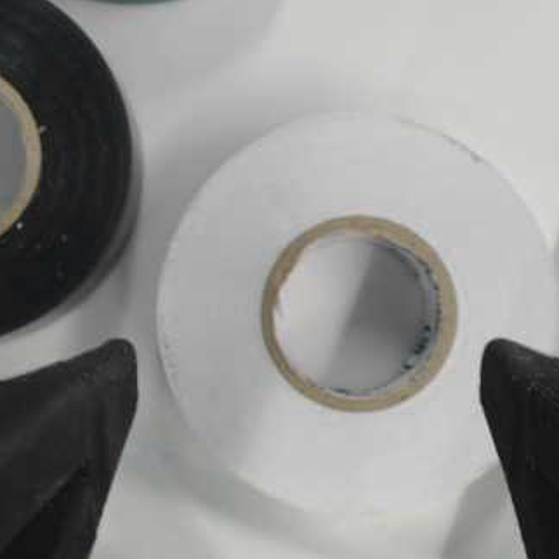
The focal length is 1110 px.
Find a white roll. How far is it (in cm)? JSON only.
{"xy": [368, 209], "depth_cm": 20.7}
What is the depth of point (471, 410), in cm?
20.8
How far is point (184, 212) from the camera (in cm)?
22.6
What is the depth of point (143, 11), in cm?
22.6
